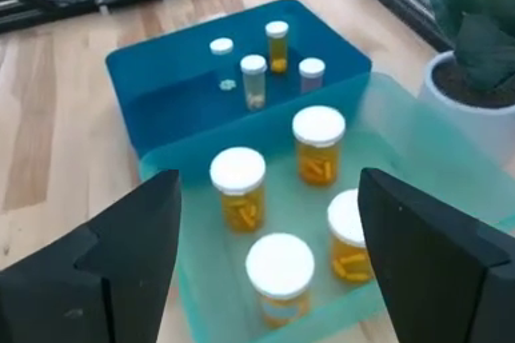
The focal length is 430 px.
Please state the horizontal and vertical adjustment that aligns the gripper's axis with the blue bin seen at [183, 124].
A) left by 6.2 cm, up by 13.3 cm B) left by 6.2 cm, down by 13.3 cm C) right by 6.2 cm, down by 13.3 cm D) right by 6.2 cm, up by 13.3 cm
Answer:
B
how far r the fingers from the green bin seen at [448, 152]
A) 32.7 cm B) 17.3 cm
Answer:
A
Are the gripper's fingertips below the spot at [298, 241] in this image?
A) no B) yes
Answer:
A
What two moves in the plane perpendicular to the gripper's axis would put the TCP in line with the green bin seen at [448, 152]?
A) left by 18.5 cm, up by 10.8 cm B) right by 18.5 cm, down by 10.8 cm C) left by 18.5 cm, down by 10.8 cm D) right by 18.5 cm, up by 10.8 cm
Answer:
B
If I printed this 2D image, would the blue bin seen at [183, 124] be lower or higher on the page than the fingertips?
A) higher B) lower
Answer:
A
